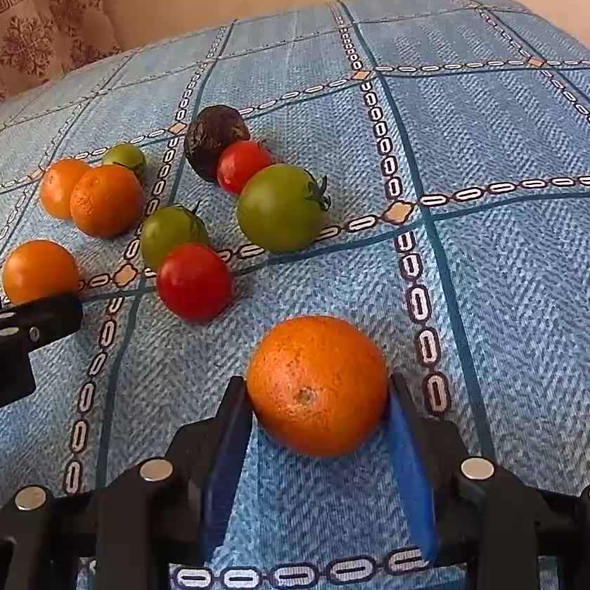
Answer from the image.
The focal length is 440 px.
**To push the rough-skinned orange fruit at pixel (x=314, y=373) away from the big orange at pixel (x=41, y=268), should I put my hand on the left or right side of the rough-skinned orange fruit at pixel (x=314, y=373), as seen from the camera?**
Left.

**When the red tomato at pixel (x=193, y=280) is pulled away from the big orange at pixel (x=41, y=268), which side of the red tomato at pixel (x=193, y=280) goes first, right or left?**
Right.

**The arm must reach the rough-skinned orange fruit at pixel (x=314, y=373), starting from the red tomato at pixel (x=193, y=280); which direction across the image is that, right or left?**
Right.

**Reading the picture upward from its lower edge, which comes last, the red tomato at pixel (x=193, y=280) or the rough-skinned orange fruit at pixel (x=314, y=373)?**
The red tomato.

